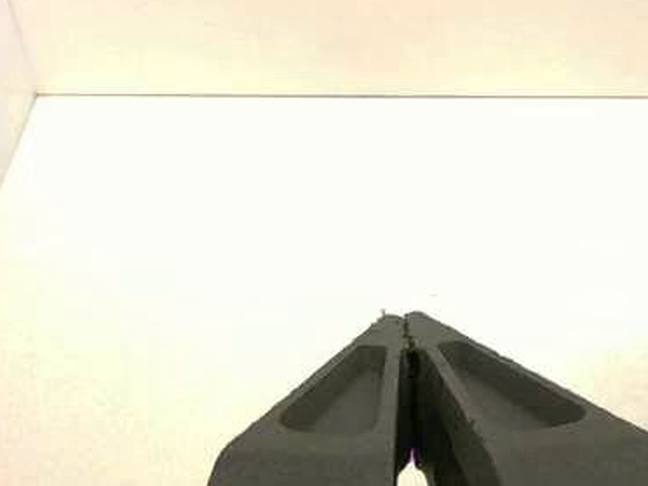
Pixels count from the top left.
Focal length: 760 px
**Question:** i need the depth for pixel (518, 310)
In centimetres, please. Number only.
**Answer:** 51.8

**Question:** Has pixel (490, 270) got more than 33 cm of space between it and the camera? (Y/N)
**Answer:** Y.

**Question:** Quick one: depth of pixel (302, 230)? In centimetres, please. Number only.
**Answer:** 56.9

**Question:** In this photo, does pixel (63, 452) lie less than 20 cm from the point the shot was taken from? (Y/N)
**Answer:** N.

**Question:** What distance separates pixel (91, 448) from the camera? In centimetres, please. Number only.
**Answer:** 46.5

